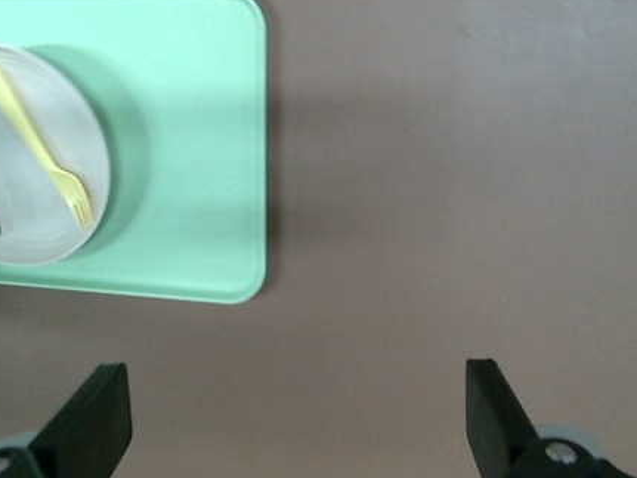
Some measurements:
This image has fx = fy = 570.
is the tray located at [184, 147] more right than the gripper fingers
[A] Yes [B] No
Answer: B
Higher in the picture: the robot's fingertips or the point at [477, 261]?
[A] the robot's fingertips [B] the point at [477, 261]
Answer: B
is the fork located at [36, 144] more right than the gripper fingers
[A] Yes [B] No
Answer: B
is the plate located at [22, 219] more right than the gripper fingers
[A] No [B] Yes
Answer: A
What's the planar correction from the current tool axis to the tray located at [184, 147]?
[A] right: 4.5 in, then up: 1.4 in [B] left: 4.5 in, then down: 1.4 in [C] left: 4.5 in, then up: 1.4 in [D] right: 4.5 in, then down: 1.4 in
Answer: C
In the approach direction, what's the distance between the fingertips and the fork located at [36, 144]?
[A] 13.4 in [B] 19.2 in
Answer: A
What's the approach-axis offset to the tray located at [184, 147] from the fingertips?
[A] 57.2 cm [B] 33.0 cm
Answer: B
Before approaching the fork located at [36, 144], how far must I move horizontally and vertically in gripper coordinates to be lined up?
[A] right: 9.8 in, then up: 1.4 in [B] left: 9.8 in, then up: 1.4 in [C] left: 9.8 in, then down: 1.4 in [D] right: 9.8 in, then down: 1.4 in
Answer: B
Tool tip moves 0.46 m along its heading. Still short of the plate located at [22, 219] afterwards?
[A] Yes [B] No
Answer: B
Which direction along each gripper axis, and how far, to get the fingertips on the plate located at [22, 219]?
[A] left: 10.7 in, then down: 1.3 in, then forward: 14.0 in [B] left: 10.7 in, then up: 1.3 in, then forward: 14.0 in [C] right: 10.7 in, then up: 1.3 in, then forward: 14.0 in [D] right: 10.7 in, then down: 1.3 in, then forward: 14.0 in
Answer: A
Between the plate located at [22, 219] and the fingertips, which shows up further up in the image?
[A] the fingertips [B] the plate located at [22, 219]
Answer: B
